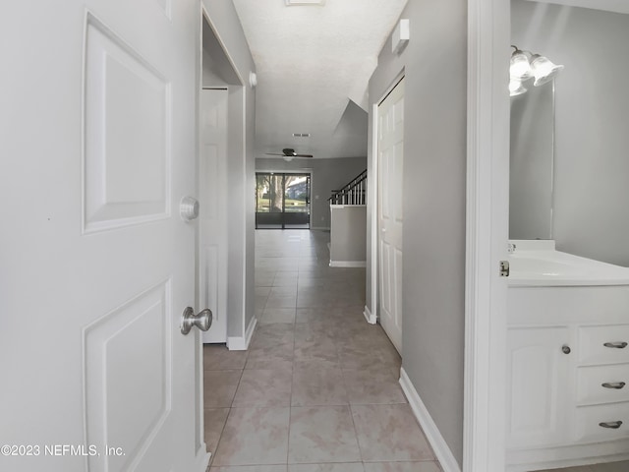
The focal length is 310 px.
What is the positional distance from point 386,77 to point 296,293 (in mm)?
2692

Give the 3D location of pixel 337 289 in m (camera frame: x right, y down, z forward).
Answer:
(0.32, 0.73, 4.24)

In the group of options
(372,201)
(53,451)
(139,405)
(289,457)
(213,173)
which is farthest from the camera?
(372,201)

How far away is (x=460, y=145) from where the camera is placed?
1259 mm

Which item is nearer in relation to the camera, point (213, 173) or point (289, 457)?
point (289, 457)

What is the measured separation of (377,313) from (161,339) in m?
2.61

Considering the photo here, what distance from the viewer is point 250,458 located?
1.41 metres

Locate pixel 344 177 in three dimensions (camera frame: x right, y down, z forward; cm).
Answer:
(109, -213, 1127)

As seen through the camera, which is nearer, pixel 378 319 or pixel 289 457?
pixel 289 457

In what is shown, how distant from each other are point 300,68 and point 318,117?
6.64ft

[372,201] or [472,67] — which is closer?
[472,67]

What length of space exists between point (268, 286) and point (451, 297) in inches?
130

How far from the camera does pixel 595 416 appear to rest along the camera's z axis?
4.34 ft

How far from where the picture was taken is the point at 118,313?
0.51m

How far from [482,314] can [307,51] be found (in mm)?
2527

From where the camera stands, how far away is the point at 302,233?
11102 mm

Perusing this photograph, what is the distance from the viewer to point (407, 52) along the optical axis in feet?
6.34

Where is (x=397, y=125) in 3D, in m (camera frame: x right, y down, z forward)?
(0.63, -0.84, 2.34)

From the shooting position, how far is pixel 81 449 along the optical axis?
16.7 inches

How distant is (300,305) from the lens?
3.61m

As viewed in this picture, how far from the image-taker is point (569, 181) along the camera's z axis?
184 cm

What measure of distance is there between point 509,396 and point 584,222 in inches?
48.8

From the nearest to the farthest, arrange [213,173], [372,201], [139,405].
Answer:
[139,405] → [213,173] → [372,201]
